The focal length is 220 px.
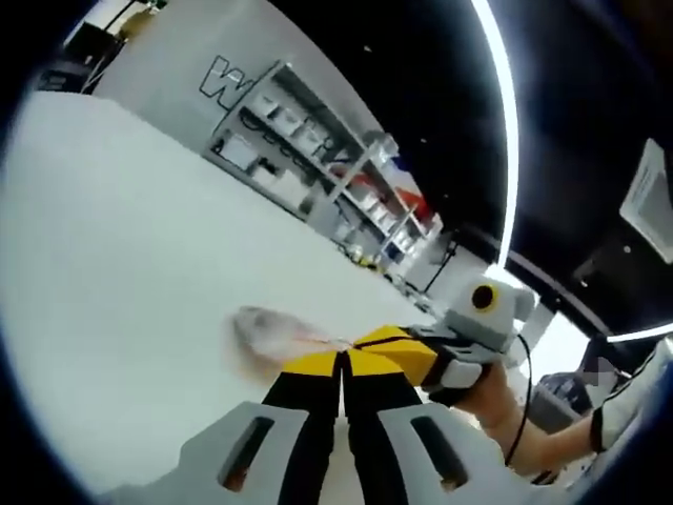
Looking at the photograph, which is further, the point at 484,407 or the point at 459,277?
the point at 459,277

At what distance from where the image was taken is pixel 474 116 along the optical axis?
2.081 m

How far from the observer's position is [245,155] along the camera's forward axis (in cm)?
207.6

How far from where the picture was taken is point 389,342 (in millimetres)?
135

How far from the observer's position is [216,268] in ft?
0.753

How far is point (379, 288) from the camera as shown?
3.312 feet

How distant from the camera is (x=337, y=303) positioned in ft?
1.431

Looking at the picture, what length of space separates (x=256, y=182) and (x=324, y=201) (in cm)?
91.7

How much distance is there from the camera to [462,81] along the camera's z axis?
1726 mm

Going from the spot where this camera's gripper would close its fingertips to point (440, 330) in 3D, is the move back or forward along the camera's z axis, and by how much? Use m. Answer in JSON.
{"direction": "forward", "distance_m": 0.069}

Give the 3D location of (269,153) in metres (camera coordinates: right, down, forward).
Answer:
(-0.899, -1.263, 2.529)

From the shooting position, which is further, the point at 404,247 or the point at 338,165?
the point at 404,247

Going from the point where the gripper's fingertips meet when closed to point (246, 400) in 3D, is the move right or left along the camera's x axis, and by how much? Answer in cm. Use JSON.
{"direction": "left", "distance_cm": 6.0}

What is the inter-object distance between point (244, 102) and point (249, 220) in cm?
184.4

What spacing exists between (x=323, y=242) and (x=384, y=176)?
2221mm

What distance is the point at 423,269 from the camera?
4.942 meters

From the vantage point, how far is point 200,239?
0.832 feet

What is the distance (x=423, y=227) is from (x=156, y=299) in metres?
4.858

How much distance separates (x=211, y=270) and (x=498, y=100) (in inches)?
119.49

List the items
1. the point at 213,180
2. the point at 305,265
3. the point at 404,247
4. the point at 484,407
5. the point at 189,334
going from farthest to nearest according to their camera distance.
1. the point at 404,247
2. the point at 213,180
3. the point at 305,265
4. the point at 484,407
5. the point at 189,334

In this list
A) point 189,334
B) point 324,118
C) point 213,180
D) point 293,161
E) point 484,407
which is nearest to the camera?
point 189,334

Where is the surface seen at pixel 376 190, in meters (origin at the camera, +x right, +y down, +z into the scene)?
(0.622, -1.051, 3.666)

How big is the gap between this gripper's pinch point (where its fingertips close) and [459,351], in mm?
100

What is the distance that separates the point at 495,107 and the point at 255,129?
9.681ft

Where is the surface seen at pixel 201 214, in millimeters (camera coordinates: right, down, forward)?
(-234, -65, 319)

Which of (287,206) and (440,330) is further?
(287,206)

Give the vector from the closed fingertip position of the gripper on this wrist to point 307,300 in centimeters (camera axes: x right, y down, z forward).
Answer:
(-5.0, 2.6, 22.4)
